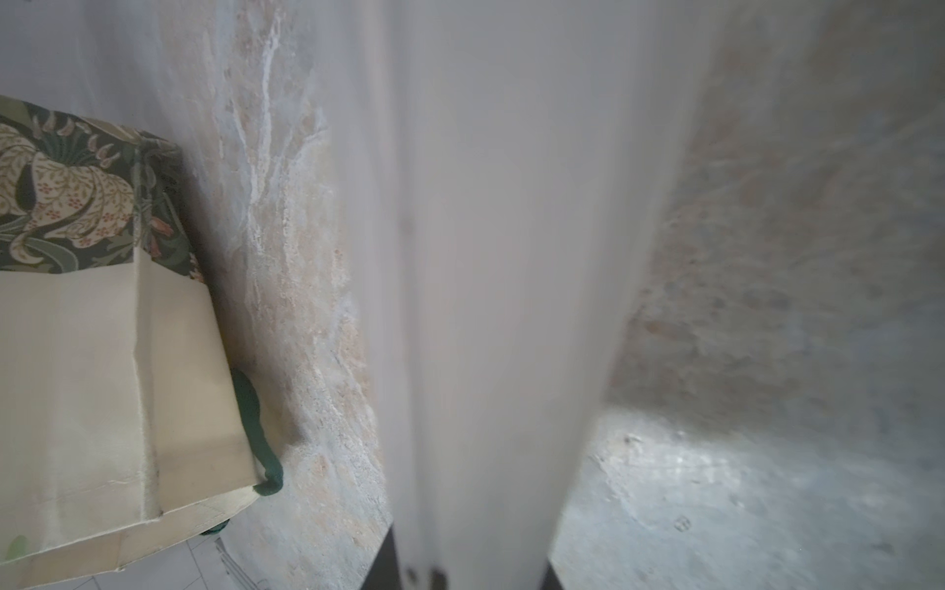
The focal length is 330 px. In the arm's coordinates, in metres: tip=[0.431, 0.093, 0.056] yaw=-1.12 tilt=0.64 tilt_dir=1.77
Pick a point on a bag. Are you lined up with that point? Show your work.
Bag: pixel (76, 358)
Going straight down, the gripper lands at: (525, 422)
Gap right in the picture: about -0.233 m
Gap up in the picture: about -0.005 m (measured in the arm's xy plane; from this camera angle, the point appears above the landing spot)
Picture right, in the arm's axes = (cos(yaw), sin(yaw)) = (cos(-1.12), sin(-1.12)) = (0.436, -0.900)
Picture up, in the arm's axes = (-sin(yaw), cos(yaw)) = (0.900, 0.436)
Move = gap right * picture right + gap up * picture up = -0.233 * (0.436, -0.900) + (-0.005) * (0.900, 0.436) = (-0.106, 0.208) m
New position = tip + move = (0.431, 0.093) + (-0.106, 0.208) = (0.325, 0.301) m
Distance to move = sqrt((-0.106)^2 + 0.208^2) = 0.233 m
Lined up (within 0.02 m)? 0.233 >= 0.02, so no
